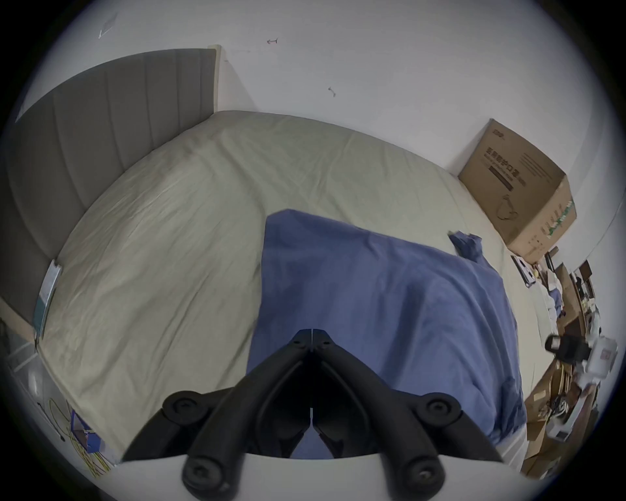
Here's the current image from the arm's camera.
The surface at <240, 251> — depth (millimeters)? Roughly 247 millimeters from the viewpoint.
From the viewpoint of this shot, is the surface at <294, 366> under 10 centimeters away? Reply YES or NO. YES.
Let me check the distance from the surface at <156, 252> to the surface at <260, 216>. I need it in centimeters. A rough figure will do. About 18 centimeters, straight-line.
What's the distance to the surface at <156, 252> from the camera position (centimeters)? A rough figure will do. Maybe 21 centimeters.
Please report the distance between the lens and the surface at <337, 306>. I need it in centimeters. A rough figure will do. Looks like 21 centimeters.
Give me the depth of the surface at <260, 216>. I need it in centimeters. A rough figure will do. Its depth is about 30 centimeters.
